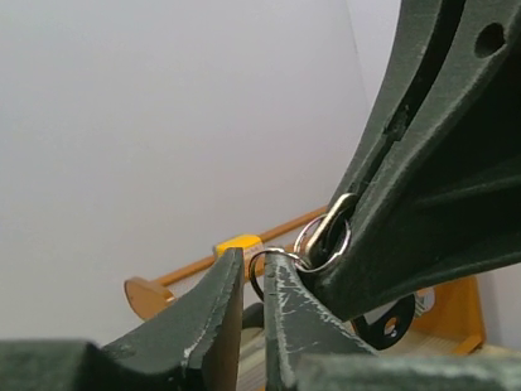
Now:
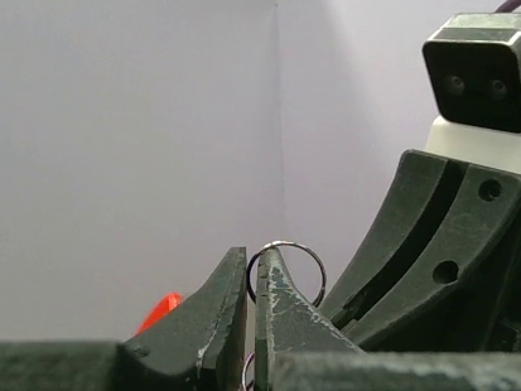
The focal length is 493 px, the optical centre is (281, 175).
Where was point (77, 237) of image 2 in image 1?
[155, 131]
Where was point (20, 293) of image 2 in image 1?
[117, 191]
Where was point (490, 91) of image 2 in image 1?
moved
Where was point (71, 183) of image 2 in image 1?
[136, 79]
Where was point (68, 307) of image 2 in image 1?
[164, 197]
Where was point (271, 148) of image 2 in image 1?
[336, 3]
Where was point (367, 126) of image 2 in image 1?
out of view
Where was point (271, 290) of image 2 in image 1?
on the gripper
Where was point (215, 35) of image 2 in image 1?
out of view
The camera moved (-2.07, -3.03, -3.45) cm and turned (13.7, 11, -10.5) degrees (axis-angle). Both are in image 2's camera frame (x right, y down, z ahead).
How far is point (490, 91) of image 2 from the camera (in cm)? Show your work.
Same point in image 1: it moved, so can't triangulate
Depth by eye ≈ 18.7 cm
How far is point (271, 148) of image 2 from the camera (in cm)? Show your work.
Same point in image 1: (336, 3)
Lens distortion: small
With the camera's turn undone = (336, 3) rotated by (-13.7, -11, 10.5) degrees = (259, 131)
Parallax in y = 131 - 148 = -17 px
Pixels from centre = 131 - 175 = -44 px
Depth = (focal length × move down - pixels from centre × move ahead) / parallax = (493 × (-3.03) - (-44) × (-3.45)) / (-17) = (-1493.79 - 151.8) / (-17) = -1645.59 / (-17) = 96.8 cm
